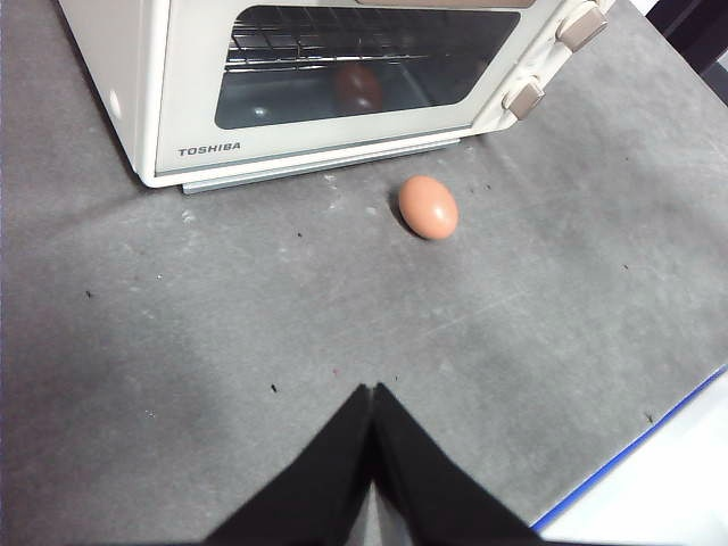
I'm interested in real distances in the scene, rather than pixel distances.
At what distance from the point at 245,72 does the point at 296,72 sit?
34 mm

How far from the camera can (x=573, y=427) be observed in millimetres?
404

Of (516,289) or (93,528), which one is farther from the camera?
(516,289)

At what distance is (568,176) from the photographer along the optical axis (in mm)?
578

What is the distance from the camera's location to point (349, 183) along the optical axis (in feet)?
1.46

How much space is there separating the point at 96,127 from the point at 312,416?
0.26 meters

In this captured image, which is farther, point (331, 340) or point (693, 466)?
point (693, 466)

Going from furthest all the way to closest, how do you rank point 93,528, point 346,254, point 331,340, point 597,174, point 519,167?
1. point 597,174
2. point 519,167
3. point 346,254
4. point 331,340
5. point 93,528

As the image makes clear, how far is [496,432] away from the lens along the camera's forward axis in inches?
14.71

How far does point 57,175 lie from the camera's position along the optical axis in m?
0.34

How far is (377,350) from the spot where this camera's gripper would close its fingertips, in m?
0.25

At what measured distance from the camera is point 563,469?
14.96 inches

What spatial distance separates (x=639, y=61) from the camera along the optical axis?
0.82 metres

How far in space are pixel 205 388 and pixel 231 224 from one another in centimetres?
12.4

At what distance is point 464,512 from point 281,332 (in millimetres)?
288

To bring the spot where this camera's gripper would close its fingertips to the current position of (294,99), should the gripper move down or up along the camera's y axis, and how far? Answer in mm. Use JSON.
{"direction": "up", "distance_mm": 141}

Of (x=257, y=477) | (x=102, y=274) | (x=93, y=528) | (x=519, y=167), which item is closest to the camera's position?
(x=93, y=528)

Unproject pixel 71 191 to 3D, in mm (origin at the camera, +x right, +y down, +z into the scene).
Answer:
(-197, -54, 340)

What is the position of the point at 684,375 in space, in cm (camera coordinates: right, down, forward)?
(29.0, 9.6, 48.4)

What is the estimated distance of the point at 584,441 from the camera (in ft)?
1.31

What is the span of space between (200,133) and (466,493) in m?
0.29

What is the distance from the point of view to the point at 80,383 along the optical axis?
286 millimetres

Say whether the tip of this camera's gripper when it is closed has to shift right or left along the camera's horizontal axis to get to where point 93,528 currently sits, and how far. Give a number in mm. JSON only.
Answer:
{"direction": "left", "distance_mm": 139}

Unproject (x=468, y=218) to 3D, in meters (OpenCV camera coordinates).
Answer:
(0.089, -0.051, 0.480)

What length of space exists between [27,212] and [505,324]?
0.35 m

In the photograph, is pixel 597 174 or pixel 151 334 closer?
pixel 151 334

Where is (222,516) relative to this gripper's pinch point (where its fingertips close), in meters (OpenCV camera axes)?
(-0.082, 0.102, 0.157)
